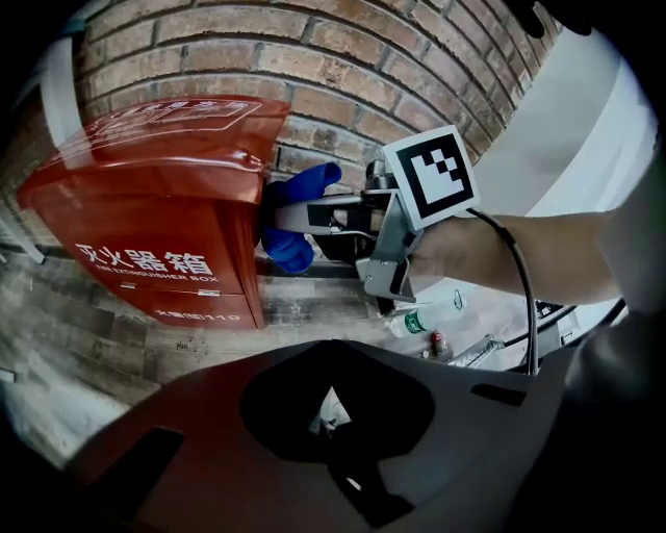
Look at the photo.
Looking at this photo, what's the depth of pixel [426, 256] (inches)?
I'd estimate 5.6 in.

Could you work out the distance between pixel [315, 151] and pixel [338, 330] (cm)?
About 56.4 cm, straight-line.

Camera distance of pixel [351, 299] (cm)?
I'd say 66.6 cm.

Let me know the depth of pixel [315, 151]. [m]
It's about 0.267 m away.

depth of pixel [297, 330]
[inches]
20.4 in, roughly.

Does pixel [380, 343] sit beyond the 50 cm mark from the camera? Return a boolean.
true

